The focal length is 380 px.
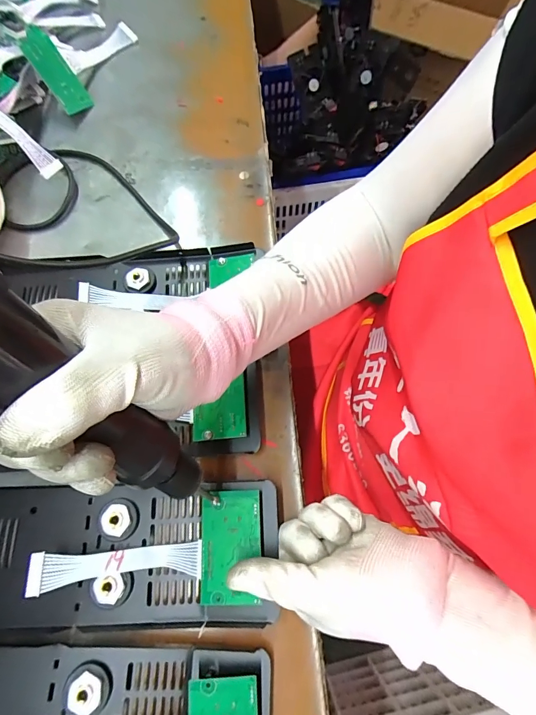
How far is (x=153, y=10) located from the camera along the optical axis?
533 millimetres

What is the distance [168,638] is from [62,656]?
2.90 inches

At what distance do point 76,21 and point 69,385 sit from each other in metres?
0.632

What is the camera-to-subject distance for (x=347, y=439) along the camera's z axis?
0.451m

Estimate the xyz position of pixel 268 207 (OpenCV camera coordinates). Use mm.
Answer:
(1, -164, 411)

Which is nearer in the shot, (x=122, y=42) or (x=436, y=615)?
(x=436, y=615)

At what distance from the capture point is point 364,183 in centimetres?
29.8

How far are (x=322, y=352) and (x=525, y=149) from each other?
1.157 ft

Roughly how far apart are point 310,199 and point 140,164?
2.048 ft

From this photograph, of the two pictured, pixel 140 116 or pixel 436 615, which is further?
pixel 140 116

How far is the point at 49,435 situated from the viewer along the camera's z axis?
0.441ft

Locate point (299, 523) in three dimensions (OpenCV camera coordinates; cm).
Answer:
(2.2, 11.9, 27.2)

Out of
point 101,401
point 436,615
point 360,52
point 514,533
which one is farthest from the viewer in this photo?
point 360,52

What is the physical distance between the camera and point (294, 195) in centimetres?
95.2

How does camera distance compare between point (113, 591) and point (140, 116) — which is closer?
point (113, 591)

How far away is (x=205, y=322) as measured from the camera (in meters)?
0.201

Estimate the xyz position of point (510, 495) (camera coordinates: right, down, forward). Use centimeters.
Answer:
(11.4, 6.5, 17.8)

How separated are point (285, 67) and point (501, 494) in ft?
4.324

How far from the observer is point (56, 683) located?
0.839ft

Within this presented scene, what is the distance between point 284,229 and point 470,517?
940 mm

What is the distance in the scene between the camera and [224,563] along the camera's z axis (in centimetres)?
27.0

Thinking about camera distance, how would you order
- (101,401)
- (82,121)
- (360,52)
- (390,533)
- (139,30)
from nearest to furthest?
(101,401) < (390,533) < (82,121) < (139,30) < (360,52)

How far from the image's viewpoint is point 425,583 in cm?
21.7
